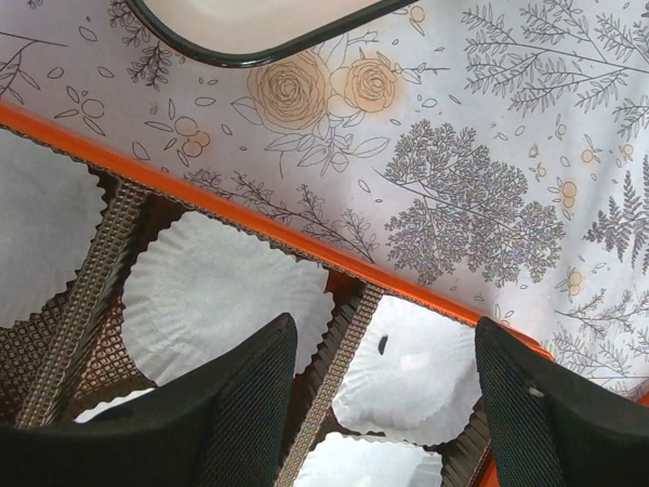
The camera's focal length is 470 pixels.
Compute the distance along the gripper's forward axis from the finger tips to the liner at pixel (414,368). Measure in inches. approximately 2 in
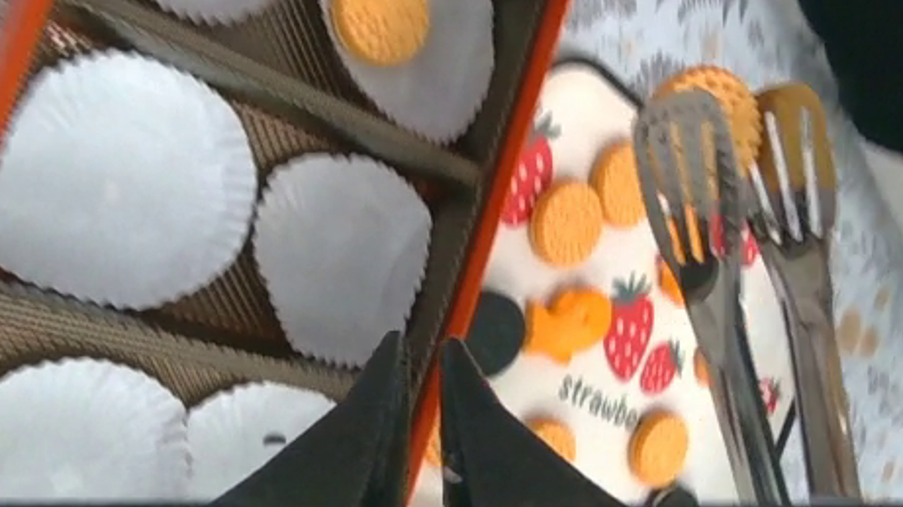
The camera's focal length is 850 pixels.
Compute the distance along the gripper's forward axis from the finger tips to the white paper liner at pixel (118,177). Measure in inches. approximately 6 in
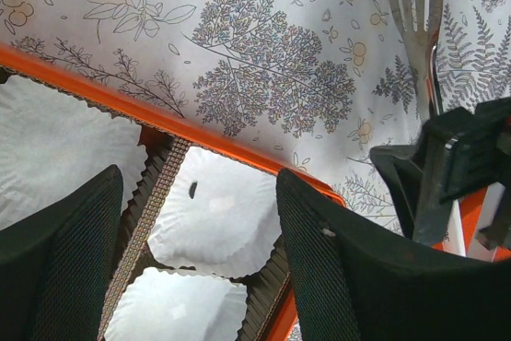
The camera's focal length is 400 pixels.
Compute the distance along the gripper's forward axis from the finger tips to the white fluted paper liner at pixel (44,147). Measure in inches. approximately 2 in
